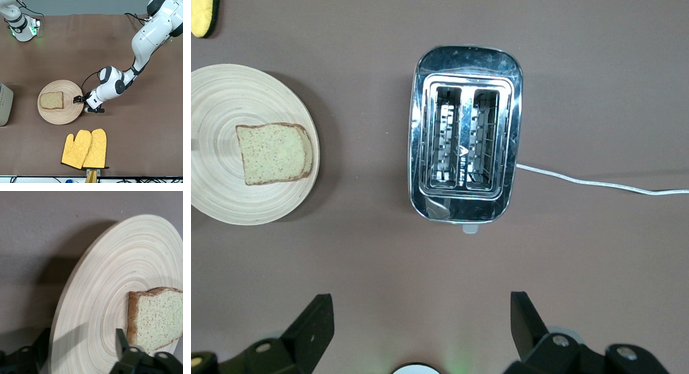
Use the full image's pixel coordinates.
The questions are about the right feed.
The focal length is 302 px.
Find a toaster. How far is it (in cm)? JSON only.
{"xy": [464, 133], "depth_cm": 42.2}
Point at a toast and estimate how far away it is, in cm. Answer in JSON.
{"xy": [272, 153], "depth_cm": 56.7}
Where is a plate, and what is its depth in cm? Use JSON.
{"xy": [222, 187], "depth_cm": 60.0}
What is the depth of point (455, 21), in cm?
55.6
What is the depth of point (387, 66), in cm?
57.3
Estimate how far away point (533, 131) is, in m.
0.59
